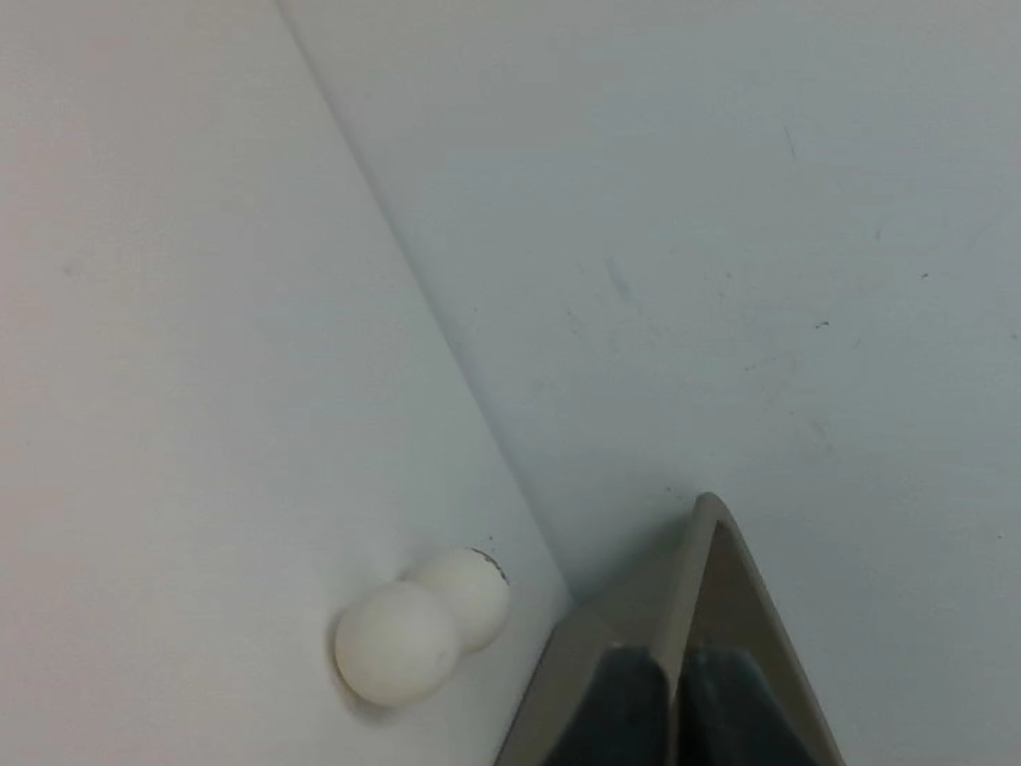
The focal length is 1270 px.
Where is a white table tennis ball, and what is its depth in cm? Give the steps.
Pixel: (457, 574)
Edges: (438, 555), (498, 633)
Apparent span = √((498 - 438)² + (633 - 555)²) = 98 px
True span ≈ 3.6 cm
Distance = focal length × true span / apparent span = 1270 × 3.6 / 98 = 46.7 cm
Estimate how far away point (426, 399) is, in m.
0.548
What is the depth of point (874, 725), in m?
0.640
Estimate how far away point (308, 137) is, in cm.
53.0
